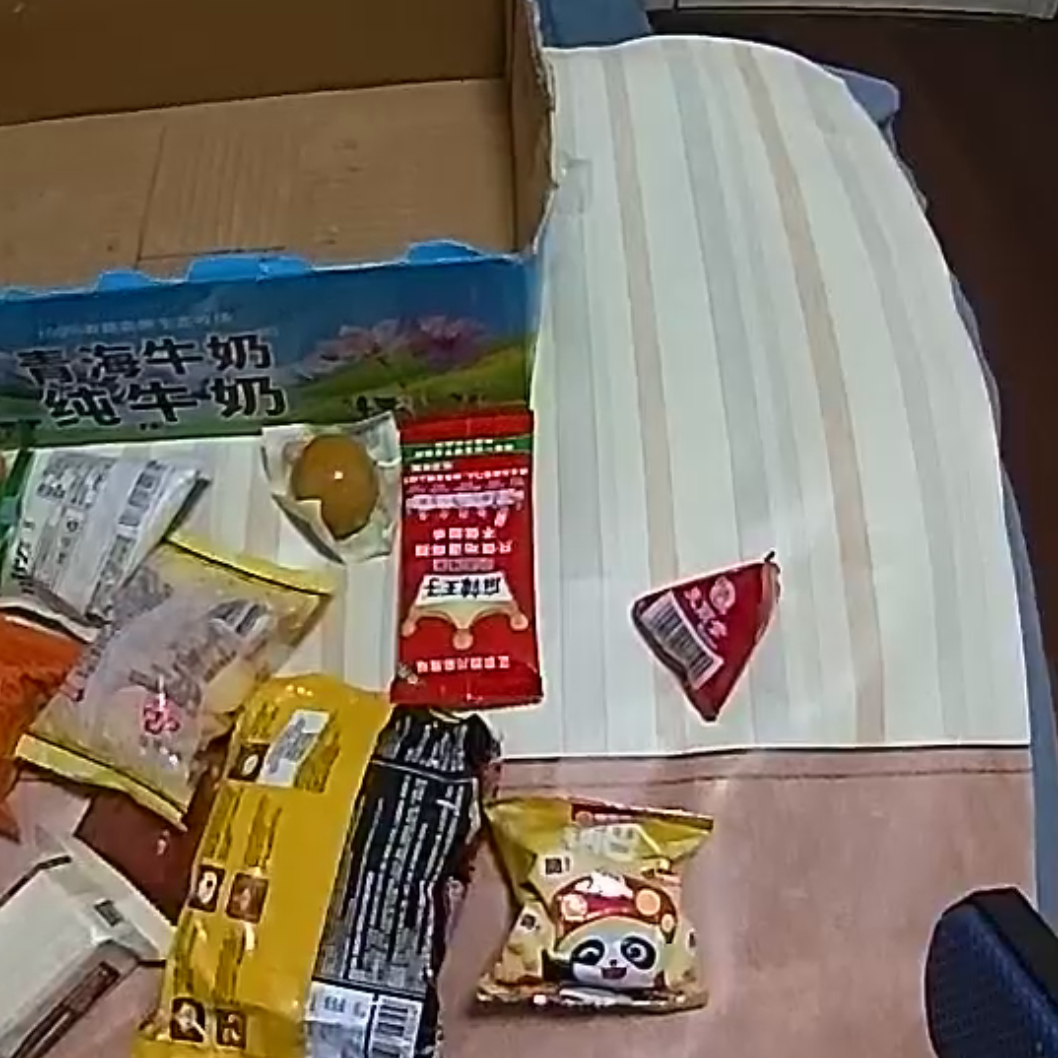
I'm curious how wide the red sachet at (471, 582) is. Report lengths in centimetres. 5.6 cm.
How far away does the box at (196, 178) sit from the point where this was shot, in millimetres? 635 mm.
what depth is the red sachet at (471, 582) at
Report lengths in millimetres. 499 mm.
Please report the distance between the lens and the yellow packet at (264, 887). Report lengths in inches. 17.2 in.
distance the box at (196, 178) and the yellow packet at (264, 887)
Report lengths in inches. 15.4 in.
